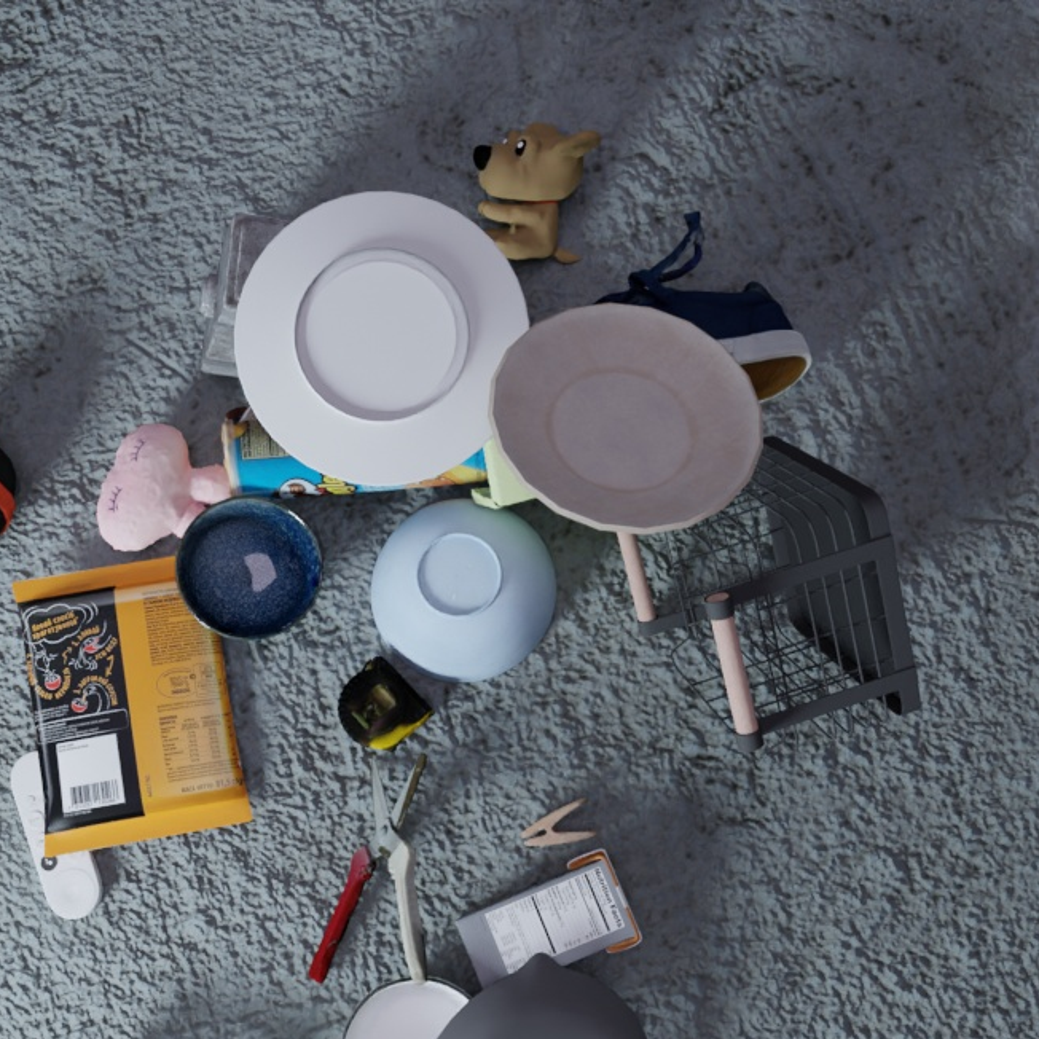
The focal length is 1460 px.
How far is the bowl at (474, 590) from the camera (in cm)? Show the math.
Endpoints: (369, 590), (557, 590)
True span ≈ 14.6 cm
Apparent span = 557 − 369 = 188 px
Depth = focal length × true span ÷ apparent span = 1460 × 14.6 ÷ 188 = 113.4 cm
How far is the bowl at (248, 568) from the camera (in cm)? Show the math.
Endpoints: (175, 568), (321, 568)
True span ≈ 11.5 cm
Apparent span = 321 − 175 = 146 px
Depth = focal length × true span ÷ apparent span = 1460 × 11.5 ÷ 146 = 115.0 cm
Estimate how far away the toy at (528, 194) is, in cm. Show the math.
Endpoints: (536, 123), (536, 260)
True span ≈ 11.1 cm
Apparent span = 260 − 123 = 137 px
Depth = focal length × true span ÷ apparent span = 1460 × 11.1 ÷ 137 = 118.3 cm
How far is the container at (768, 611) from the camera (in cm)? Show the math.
Endpoints: (770, 436), (770, 734)
True span ≈ 21.2 cm
Apparent span = 734 − 436 = 298 px
Depth = focal length × true span ÷ apparent span = 1460 × 21.2 ÷ 298 = 103.9 cm
